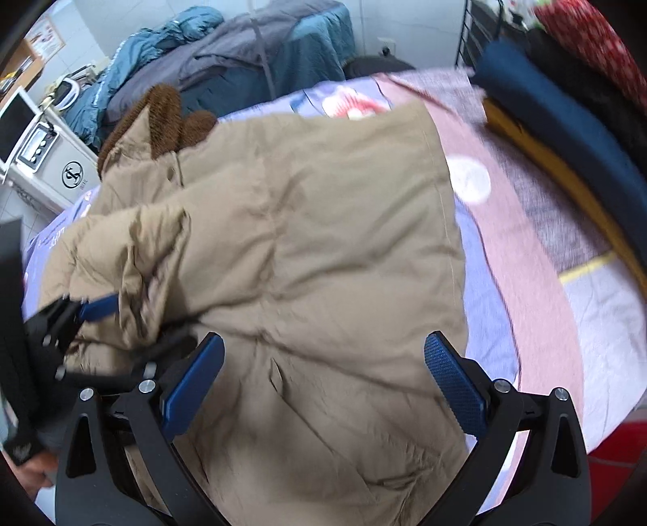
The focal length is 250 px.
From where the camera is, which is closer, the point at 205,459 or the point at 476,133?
the point at 205,459

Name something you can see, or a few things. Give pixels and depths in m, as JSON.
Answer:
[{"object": "pink blanket", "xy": [526, 251], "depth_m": 0.226}, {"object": "folded sleeve", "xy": [134, 259], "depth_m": 0.166}, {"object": "bed", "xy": [485, 291], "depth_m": 0.223}]

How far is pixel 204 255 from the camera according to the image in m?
0.20

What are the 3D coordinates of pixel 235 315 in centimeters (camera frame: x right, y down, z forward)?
(-7.2, 4.4, 19.5)

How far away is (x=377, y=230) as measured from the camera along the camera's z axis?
17.7 cm

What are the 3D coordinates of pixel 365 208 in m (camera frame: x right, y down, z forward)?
(0.031, -0.040, 0.181)

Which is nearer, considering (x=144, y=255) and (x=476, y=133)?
(x=144, y=255)

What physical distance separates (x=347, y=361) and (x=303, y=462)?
0.09 metres

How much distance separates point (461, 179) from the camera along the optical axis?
0.886ft

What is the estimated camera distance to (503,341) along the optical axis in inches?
7.83

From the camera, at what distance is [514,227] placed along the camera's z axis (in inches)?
9.35

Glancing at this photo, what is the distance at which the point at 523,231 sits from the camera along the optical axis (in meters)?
0.23

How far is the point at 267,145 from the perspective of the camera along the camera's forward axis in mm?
255

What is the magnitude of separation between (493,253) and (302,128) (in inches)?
9.98

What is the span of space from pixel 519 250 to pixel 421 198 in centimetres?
16.5

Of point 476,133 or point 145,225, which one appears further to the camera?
point 476,133

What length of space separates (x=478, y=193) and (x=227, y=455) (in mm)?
378

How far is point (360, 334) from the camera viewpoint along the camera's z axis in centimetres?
16.9
